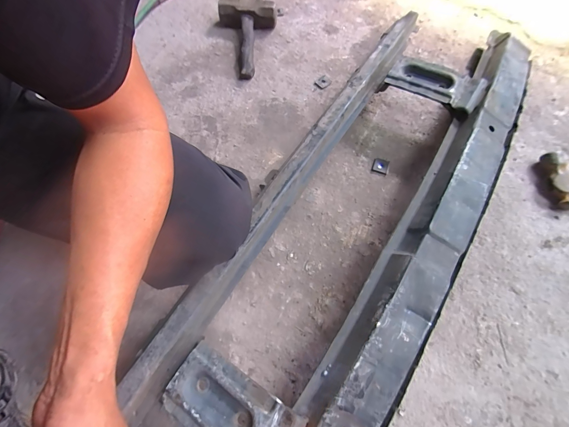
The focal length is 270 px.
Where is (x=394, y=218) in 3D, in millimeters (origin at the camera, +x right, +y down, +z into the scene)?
(229, 10, 572)

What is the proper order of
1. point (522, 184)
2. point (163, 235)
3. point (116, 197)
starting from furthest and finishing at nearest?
point (522, 184) → point (163, 235) → point (116, 197)

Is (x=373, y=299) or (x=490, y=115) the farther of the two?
(x=490, y=115)

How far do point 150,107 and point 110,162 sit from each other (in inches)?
2.43

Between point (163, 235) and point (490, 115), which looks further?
point (490, 115)

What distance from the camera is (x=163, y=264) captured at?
13.07 inches

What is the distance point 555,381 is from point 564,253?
23.4 cm

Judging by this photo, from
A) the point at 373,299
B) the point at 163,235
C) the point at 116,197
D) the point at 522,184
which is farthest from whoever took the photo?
the point at 522,184

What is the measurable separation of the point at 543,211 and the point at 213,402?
0.71 metres

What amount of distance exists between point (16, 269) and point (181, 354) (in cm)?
41.8

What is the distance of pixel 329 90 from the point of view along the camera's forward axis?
0.70m

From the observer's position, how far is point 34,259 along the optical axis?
56.7 centimetres

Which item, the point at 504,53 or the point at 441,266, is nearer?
the point at 441,266

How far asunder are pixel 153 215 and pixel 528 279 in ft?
2.13

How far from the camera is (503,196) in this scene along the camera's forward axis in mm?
583

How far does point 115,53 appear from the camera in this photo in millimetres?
212

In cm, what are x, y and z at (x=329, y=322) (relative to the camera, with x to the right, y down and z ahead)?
(8.3, 19.8, 50.1)

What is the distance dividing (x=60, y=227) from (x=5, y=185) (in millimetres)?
70

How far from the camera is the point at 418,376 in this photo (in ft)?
1.54

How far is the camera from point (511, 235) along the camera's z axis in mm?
550

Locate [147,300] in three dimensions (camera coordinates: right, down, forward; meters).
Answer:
(-0.259, 0.166, 0.521)

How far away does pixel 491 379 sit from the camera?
17.99 inches

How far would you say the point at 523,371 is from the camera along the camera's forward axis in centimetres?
46.1
